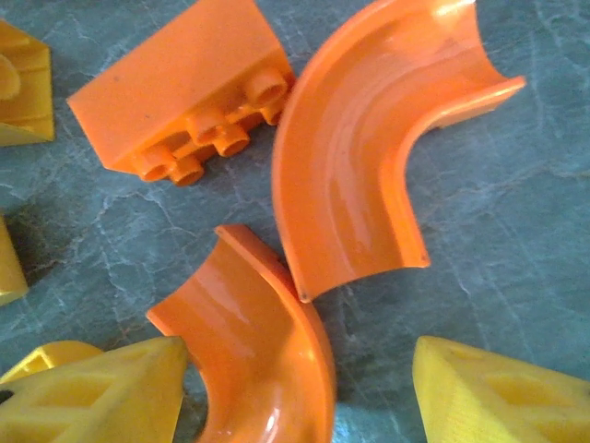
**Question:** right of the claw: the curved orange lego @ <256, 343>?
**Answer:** no

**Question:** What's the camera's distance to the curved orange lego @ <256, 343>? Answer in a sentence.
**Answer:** The curved orange lego @ <256, 343> is at a depth of 0.10 m.

